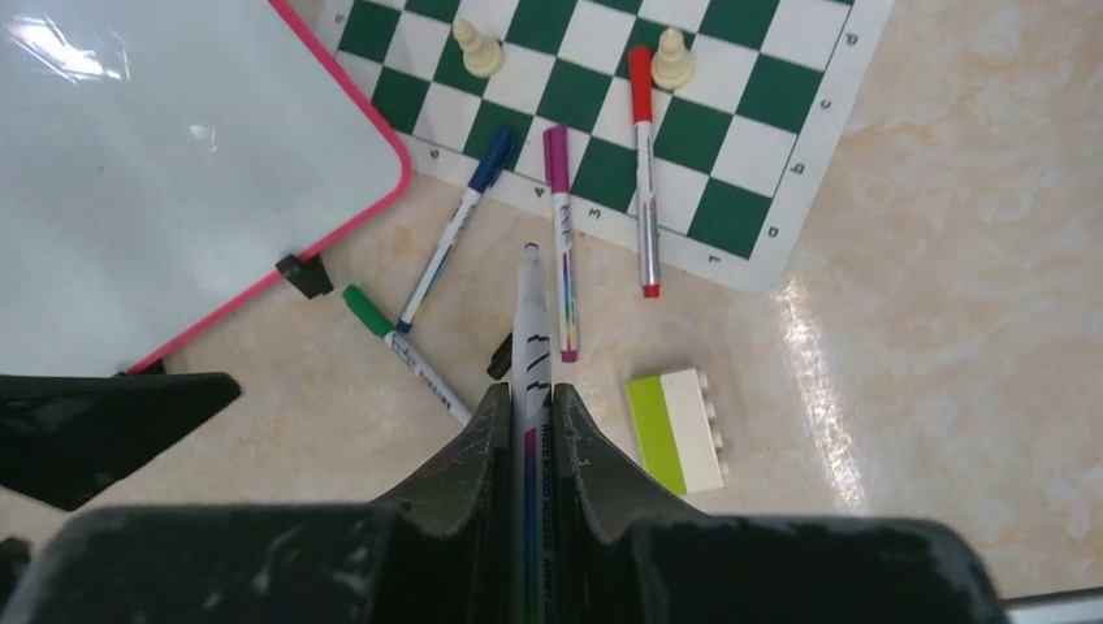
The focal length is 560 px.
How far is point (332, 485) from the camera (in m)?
0.376
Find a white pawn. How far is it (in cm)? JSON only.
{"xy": [480, 48], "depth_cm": 33.2}
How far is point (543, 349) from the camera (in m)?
0.146
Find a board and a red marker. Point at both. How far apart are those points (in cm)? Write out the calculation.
Board: pixel (752, 122), depth ≈ 31.7 cm
Red marker: pixel (641, 52), depth ≈ 31.7 cm
Difference across the image ≈ 7.4 cm
Depth difference = 31.7 - 31.7 = 0.0 cm
Straight-line distance = √(difference across the image² + depth difference²) = √(7.4² + 0.0²) = 7.4 cm
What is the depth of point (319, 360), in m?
0.378
